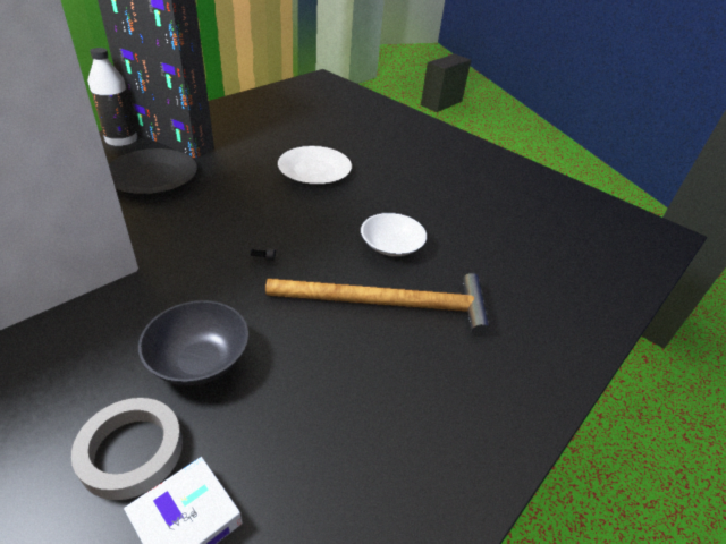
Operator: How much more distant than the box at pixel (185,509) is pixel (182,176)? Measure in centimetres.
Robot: around 47.9 cm
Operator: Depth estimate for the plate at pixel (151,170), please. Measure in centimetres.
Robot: around 98.0 cm
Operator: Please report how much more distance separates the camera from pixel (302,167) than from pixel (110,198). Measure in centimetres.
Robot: around 36.2 cm
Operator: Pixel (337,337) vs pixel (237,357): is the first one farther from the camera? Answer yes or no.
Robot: yes
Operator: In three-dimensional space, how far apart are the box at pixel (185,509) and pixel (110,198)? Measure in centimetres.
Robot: around 42.0 cm
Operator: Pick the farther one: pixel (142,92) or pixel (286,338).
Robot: pixel (142,92)
